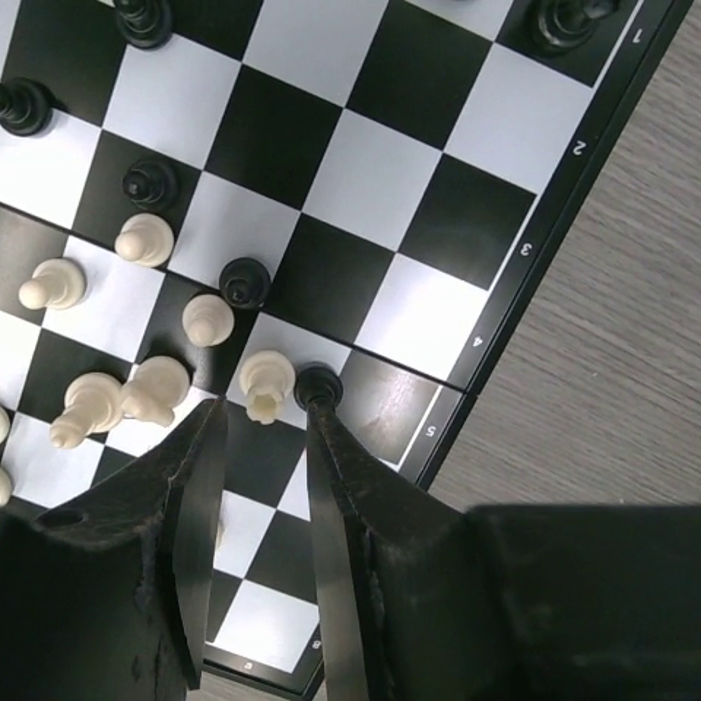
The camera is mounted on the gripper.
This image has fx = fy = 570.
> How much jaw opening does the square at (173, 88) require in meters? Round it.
0.03 m
